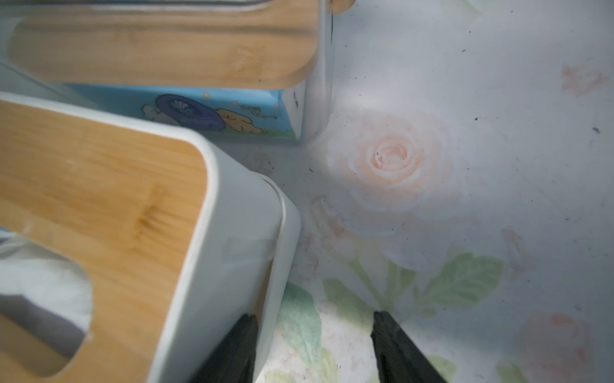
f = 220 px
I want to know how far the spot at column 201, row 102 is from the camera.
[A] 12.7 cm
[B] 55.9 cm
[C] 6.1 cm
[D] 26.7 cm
[A] 12.7 cm

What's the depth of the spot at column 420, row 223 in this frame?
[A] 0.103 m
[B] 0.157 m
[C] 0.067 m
[B] 0.157 m

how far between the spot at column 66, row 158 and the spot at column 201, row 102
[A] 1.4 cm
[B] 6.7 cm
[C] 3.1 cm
[B] 6.7 cm

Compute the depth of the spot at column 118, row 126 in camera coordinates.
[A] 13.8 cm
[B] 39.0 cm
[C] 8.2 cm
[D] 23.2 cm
[C] 8.2 cm

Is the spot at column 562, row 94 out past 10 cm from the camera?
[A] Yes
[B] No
[A] Yes

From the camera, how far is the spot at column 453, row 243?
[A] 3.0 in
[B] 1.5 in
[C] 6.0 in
[C] 6.0 in

